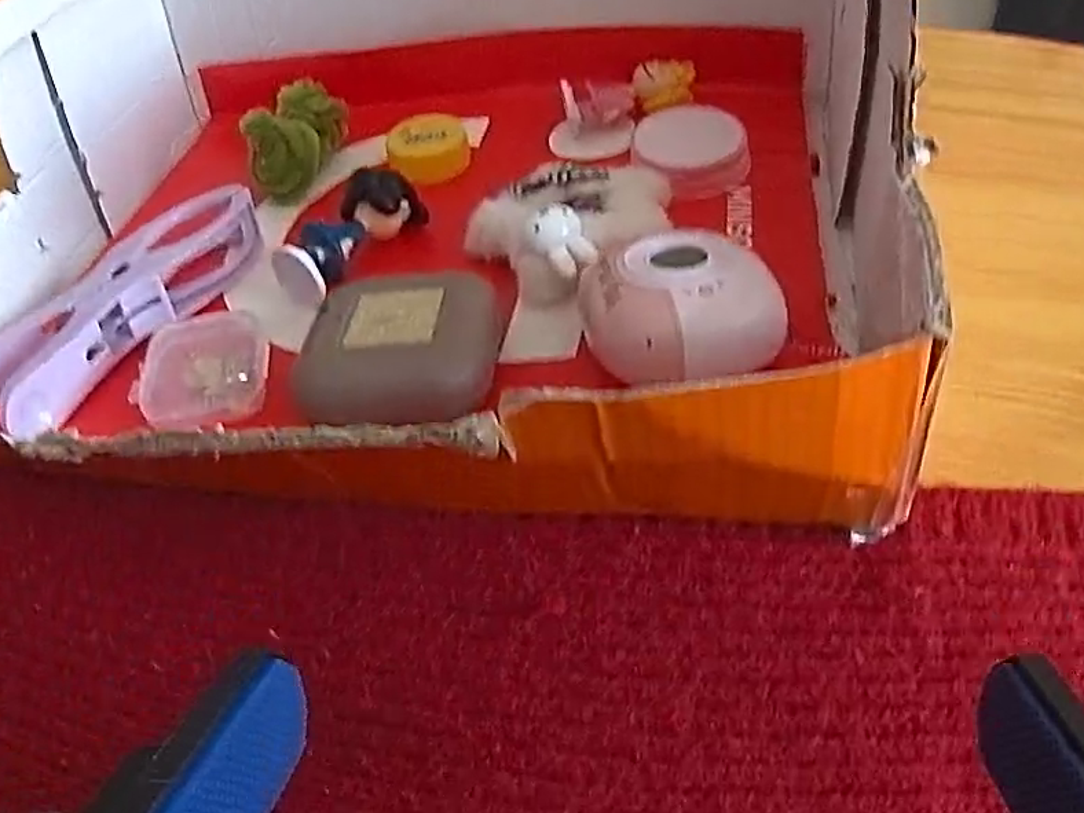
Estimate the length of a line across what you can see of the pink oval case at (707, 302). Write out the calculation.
Real span ≈ 4.4 cm
Edges: (586, 314), (783, 296)
Span in the image = √((783 - 586)² + (314 - 296)²) = 198 px
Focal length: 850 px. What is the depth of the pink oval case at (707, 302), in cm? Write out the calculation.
Depth = focal length · real span / span in the image = 850 · 4.4 / 198 = 18.9 cm
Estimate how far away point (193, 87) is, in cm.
31.5
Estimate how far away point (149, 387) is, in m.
0.193
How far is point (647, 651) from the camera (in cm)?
15.9
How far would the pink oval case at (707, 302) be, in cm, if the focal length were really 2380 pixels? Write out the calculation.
Depth = focal length · real span / span in the image = 2380 · 4.4 / 198 = 52.9 cm
